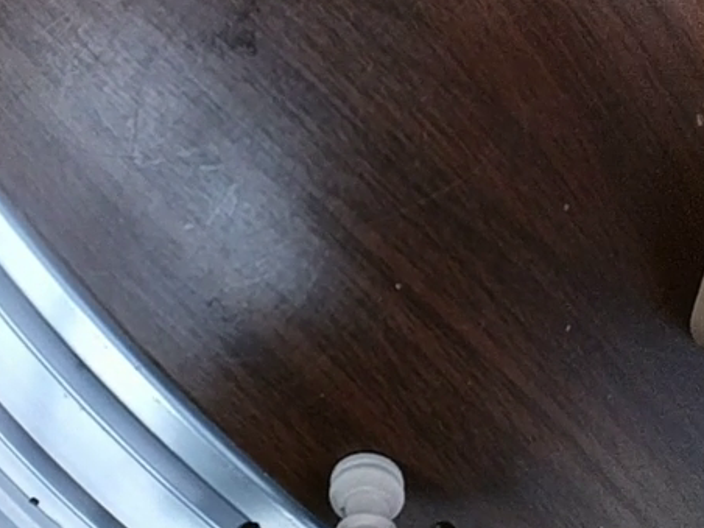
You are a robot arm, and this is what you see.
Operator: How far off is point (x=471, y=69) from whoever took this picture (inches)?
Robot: ~3.5 inches.
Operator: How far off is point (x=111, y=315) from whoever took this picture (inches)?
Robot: ~4.0 inches.
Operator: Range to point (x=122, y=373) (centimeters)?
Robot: ~10.4 centimeters.
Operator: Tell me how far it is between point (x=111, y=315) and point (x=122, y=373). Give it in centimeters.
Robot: ~1.3 centimeters.
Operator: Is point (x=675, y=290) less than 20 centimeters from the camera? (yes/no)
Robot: Yes.
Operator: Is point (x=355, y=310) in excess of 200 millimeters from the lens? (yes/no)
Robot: No.
